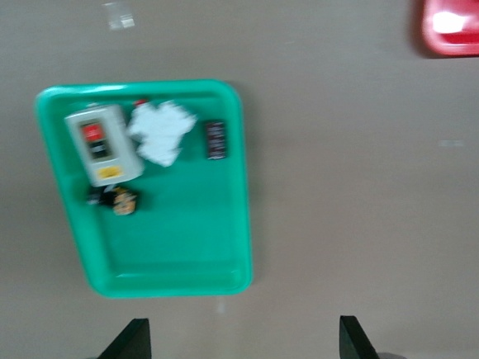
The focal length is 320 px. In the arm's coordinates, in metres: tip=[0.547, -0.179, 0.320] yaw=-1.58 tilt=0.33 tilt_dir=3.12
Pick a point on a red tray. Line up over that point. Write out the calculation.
Red tray: pixel (457, 26)
Going straight down, the gripper lands at: (259, 152)
Gap right in the picture ~ 0.256 m
Gap up in the picture ~ 0.158 m
Picture right, in the arm's axes = (cos(yaw), sin(yaw)) = (cos(-1.58), sin(-1.58)) = (-0.009, -1.000)
Picture up, in the arm's axes = (-sin(yaw), cos(yaw)) = (1.000, -0.009)
Move = gap right * picture right + gap up * picture up = 0.256 * (-0.009, -1.000) + 0.158 * (1.000, -0.009) = (0.156, -0.257) m
Target = tip + move = (0.547, -0.179) + (0.156, -0.257) = (0.703, -0.436) m
Distance to move = sqrt(0.156**2 + (-0.257)**2) = 0.301 m
Lined up to begin with (within 0.02 m)? 0.301 >= 0.02, so no
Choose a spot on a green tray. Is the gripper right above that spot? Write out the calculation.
Green tray: pixel (184, 245)
Going straight down, the gripper lands at: (259, 152)
Gap right in the picture ~ -0.126 m
Gap up in the picture ~ -0.151 m
Picture right, in the arm's axes = (cos(yaw), sin(yaw)) = (cos(-1.58), sin(-1.58)) = (-0.009, -1.000)
Picture up, in the arm's axes = (-sin(yaw), cos(yaw)) = (1.000, -0.009)
Move = gap right * picture right + gap up * picture up = -0.126 * (-0.009, -1.000) + (-0.151) * (1.000, -0.009) = (-0.150, 0.127) m
Target = tip + move = (0.547, -0.179) + (-0.150, 0.127) = (0.397, -0.052) m
Distance to move = sqrt((-0.150)**2 + 0.127**2) = 0.197 m
Lined up (within 0.02 m)? 0.197 >= 0.02, so no
